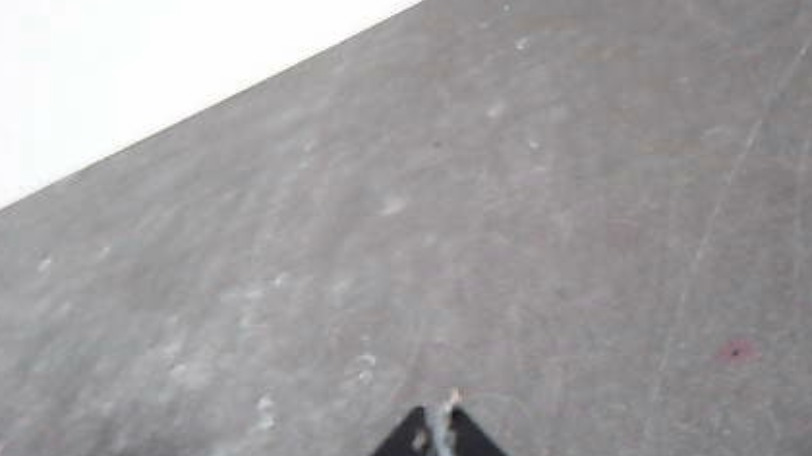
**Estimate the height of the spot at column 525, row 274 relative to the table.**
0 millimeters

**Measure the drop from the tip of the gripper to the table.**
123 millimeters

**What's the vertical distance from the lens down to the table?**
209 millimeters

